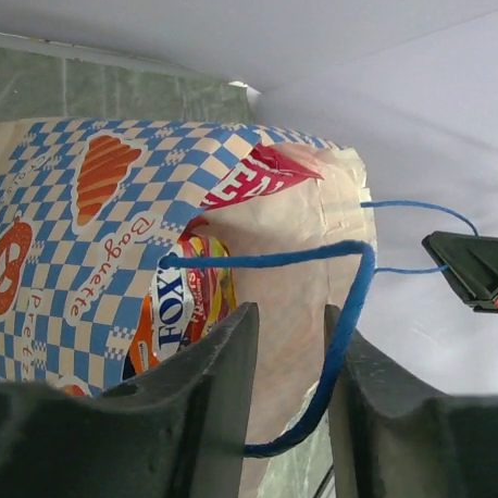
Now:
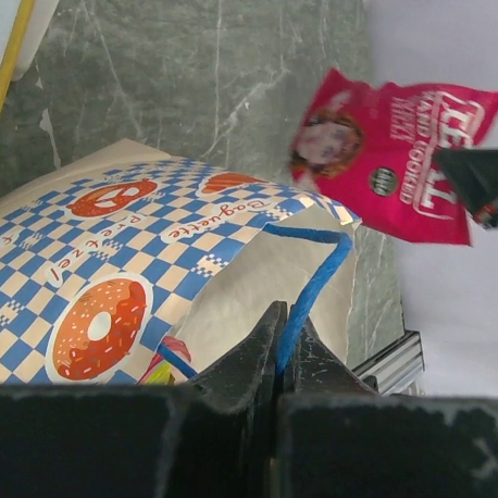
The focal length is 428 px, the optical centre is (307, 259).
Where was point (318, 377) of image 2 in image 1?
on the gripper
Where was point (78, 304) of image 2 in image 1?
out of view
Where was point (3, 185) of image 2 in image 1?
out of view
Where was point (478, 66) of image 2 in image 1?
[385, 184]
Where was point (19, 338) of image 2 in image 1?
out of view
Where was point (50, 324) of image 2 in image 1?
out of view
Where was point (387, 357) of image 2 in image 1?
[323, 495]
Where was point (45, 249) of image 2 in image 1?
out of view
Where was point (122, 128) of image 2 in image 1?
out of view
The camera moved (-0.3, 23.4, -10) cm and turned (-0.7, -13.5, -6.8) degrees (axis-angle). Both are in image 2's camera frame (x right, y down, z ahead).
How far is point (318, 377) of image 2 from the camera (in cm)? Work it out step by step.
Same point in image 1: it moves with the camera, so can't triangulate
Depth ≈ 8.4 cm
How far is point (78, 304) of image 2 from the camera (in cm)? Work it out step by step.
Same point in image 1: out of view, so can't triangulate
Depth ≈ 19.4 cm
